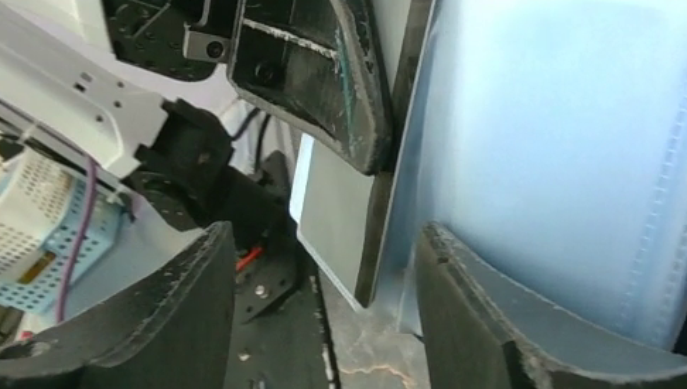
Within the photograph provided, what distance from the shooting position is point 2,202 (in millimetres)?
772

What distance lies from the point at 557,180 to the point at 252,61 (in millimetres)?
119

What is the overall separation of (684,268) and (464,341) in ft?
0.113

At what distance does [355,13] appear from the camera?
6.23 inches

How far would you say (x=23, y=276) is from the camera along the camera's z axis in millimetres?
839

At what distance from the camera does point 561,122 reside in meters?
0.111

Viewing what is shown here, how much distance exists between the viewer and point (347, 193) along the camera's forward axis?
0.556ft

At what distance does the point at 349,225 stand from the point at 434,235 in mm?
40

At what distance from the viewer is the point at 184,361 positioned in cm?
9.3

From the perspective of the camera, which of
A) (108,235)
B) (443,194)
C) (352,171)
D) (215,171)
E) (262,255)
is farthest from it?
(108,235)

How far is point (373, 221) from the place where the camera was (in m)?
0.155

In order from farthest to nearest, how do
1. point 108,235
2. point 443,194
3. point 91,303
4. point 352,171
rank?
point 108,235 → point 91,303 → point 352,171 → point 443,194

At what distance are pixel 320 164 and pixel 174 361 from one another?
0.349 ft

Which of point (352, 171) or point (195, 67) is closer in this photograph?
point (352, 171)

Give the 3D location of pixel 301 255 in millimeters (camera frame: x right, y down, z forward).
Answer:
(-35, 51, 517)

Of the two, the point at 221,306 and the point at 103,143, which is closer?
the point at 221,306

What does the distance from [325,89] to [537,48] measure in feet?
0.233

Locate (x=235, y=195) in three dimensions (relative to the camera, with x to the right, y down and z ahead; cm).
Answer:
(-9.4, 0.1, 53.1)

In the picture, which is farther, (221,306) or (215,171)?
(215,171)

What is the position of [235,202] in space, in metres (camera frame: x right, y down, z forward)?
(-0.094, 0.007, 0.530)

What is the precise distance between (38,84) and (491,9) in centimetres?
40.1

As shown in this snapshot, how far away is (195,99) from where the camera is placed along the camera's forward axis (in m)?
0.825

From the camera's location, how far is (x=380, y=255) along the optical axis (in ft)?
0.512
